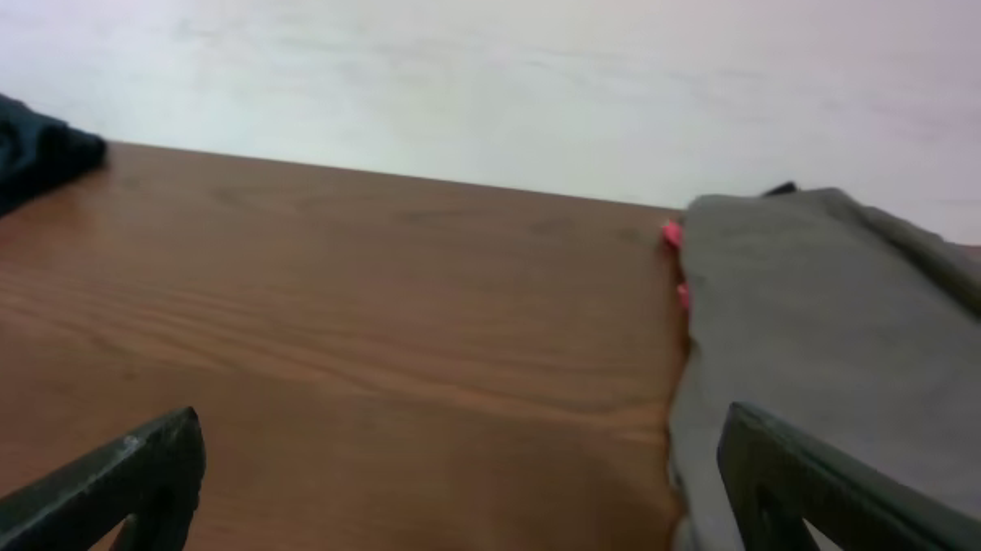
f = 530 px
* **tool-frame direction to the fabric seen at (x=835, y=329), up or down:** down
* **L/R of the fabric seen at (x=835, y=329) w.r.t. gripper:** right
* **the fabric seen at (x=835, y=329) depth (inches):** 14
